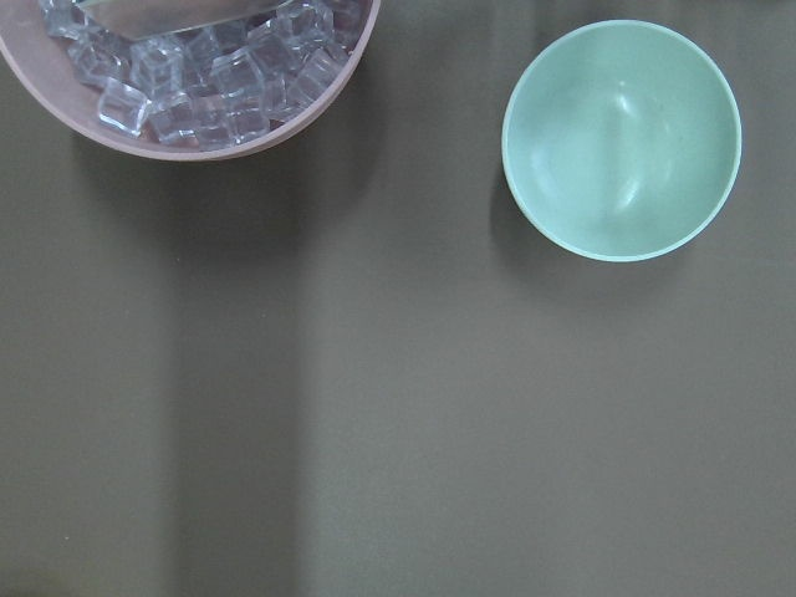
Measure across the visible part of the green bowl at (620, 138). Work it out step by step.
True span ~ 13.8 cm
Opposite edges: (501, 141), (741, 141)
Span in the image = 741 - 501 = 240 px
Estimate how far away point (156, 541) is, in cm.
38.5
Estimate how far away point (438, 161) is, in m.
0.38
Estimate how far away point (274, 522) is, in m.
0.39
